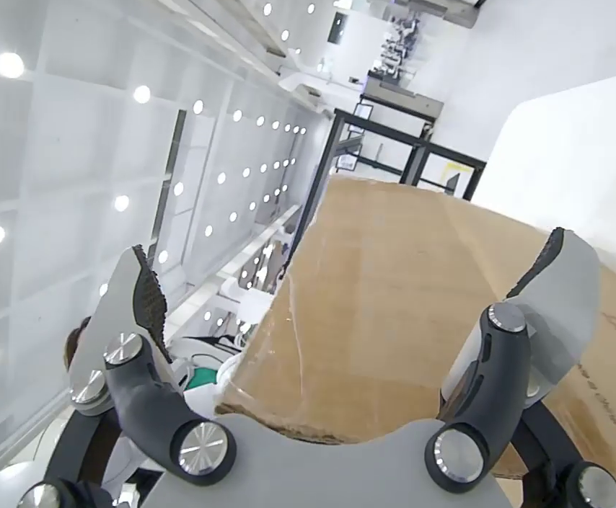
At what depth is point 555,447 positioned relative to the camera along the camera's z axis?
75 millimetres

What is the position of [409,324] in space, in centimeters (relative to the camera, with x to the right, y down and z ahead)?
(4.0, 3.0, 14.3)

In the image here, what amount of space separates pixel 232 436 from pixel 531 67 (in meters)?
2.75

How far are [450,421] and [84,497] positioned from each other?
71 mm

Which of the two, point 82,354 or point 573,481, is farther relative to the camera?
point 82,354

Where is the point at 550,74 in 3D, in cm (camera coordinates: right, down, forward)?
(140.2, -103.8, 174.4)

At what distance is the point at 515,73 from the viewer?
2243 millimetres

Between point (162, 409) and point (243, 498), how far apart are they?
0.03 metres

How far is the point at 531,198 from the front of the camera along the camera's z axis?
17.34 inches

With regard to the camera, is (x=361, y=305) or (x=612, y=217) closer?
(x=361, y=305)

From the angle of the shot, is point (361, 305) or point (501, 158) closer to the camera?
point (361, 305)

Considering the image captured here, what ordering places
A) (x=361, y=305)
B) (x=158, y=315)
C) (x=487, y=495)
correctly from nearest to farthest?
(x=487, y=495) → (x=158, y=315) → (x=361, y=305)

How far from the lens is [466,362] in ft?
0.27

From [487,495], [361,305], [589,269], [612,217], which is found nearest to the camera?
[487,495]

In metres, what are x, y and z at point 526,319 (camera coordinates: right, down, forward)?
(0.051, 0.016, 0.079)

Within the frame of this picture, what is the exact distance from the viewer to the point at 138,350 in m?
0.09

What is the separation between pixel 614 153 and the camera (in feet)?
0.99

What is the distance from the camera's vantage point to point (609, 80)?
1.074 ft

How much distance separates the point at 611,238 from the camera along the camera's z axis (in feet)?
0.94

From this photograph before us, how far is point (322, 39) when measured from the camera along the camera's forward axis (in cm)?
533.0

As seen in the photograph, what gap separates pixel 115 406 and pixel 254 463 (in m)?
0.04

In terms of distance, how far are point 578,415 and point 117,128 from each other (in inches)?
180.79

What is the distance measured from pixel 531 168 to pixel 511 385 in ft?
1.67
